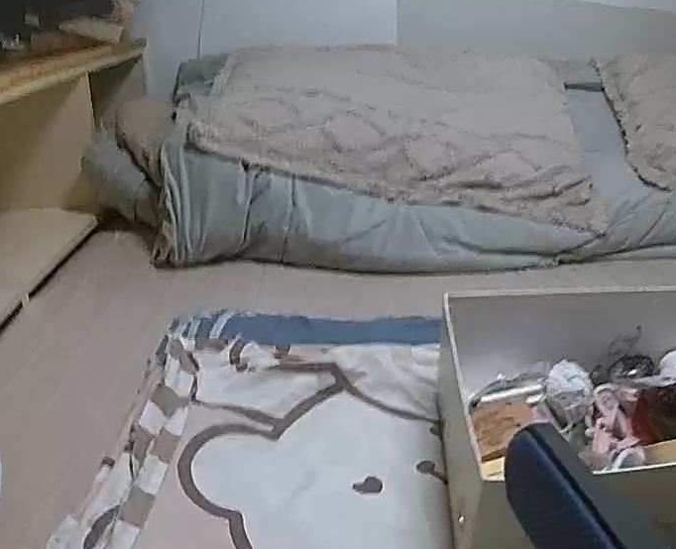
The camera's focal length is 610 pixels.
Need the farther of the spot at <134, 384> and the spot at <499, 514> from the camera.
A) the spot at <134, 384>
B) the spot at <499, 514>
A)
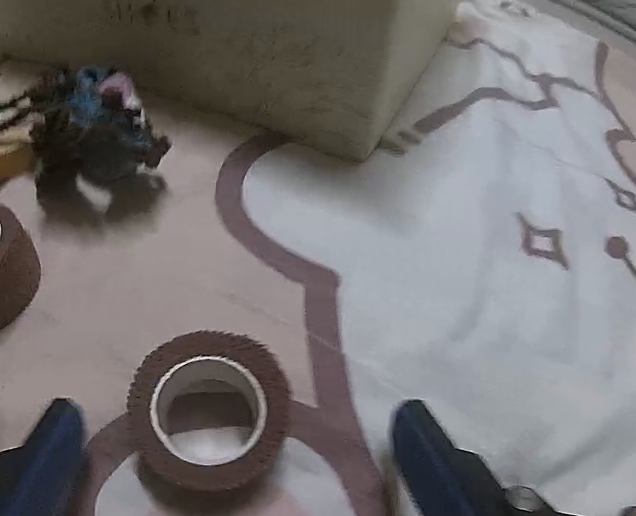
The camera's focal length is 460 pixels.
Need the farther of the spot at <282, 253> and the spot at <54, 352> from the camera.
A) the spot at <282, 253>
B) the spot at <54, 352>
A)
